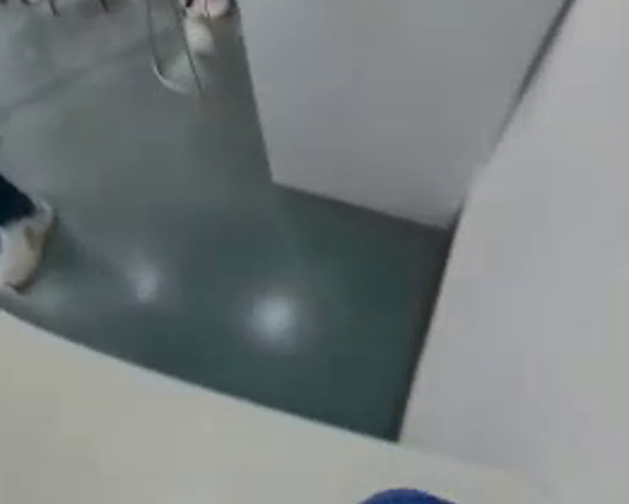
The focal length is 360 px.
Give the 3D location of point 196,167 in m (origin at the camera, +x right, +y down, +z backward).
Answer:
(-0.410, -0.297, -1.328)

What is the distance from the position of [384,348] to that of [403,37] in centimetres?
73.8

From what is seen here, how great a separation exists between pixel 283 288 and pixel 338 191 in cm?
34.3

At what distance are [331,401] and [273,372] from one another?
0.175 m

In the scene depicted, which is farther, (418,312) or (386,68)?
(418,312)

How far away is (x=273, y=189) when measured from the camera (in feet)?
4.113

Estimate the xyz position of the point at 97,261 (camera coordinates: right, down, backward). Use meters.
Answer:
(-0.698, 0.003, -1.171)

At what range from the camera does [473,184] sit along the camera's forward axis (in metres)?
0.912

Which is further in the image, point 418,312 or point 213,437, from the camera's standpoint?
point 418,312

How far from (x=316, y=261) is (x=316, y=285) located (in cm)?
7.8

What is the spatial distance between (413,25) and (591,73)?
40.9 centimetres

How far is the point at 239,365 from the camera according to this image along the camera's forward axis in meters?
0.969

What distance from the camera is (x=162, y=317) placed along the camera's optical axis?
1057mm

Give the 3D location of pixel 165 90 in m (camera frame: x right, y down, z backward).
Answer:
(-0.635, -0.686, -1.570)

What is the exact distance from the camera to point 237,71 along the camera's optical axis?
5.241 ft

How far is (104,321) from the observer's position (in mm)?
1065

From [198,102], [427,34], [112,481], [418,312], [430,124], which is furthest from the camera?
[198,102]

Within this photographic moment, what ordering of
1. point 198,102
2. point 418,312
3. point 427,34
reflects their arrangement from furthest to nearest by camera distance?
point 198,102 > point 418,312 > point 427,34

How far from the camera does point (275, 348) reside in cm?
98.6

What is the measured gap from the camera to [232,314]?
1043 millimetres

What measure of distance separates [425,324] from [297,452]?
89.7 centimetres

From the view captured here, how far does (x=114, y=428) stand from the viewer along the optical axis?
6.41 inches

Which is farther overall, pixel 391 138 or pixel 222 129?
pixel 222 129
